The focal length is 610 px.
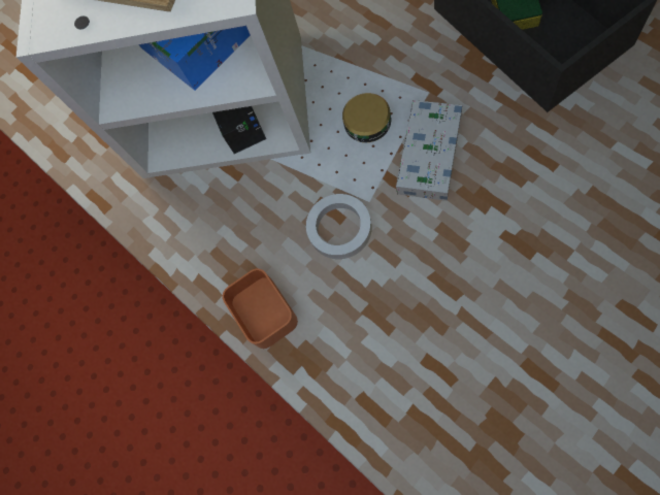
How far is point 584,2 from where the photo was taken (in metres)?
1.090

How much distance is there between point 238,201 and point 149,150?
0.204m

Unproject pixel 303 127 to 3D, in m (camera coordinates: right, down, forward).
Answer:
(-0.045, -0.207, 1.048)

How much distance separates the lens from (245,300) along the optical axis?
102.5 cm

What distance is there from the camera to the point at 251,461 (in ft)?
5.281

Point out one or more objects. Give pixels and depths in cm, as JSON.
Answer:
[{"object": "tray", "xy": [259, 308], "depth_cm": 101.7}, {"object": "can", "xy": [366, 118], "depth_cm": 106.3}, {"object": "box", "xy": [429, 150], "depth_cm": 102.6}]

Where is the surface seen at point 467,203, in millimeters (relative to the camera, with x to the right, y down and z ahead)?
(231, -74, 1023)

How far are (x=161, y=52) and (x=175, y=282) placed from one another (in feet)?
1.263

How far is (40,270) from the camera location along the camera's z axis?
1886 millimetres

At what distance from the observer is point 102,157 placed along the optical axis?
3.817 feet

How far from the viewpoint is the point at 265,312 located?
101.3 centimetres

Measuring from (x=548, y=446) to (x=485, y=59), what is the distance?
2.190ft

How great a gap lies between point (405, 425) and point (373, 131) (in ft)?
1.607

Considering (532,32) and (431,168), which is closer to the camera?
(431,168)

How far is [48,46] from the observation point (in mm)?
782

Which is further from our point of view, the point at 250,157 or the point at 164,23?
the point at 250,157

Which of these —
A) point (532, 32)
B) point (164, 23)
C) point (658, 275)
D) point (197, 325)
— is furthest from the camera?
point (197, 325)

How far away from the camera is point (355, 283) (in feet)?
3.310
